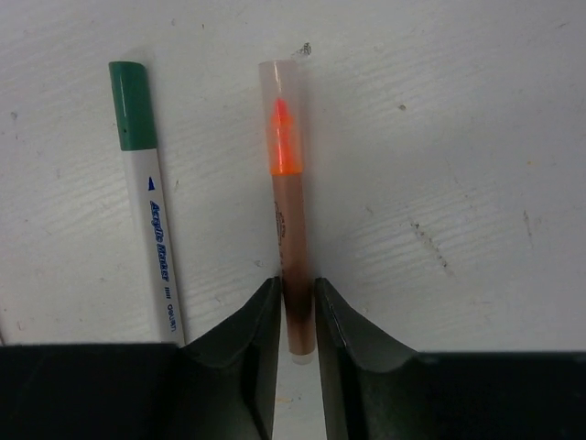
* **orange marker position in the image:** column 290, row 228
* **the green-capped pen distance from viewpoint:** 0.143 m
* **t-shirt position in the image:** t-shirt not found
